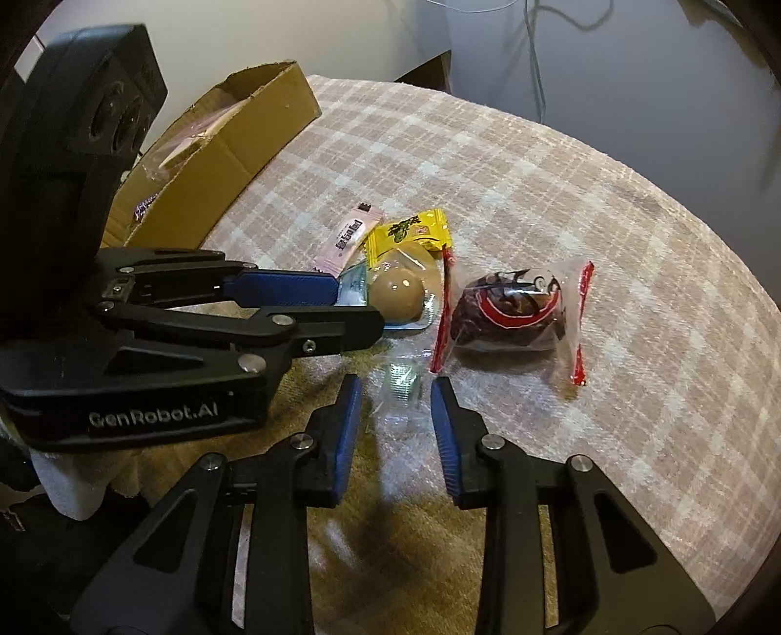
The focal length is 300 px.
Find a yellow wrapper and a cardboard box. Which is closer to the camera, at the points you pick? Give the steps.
Yellow wrapper: at (427, 228), depth ≈ 15.0 cm
Cardboard box: at (280, 106), depth ≈ 20.0 cm
Comparison: 15.0 < 20.0
Closer to the camera: yellow wrapper
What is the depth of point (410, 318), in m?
0.14
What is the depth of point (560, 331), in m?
0.10
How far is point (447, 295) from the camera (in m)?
0.12
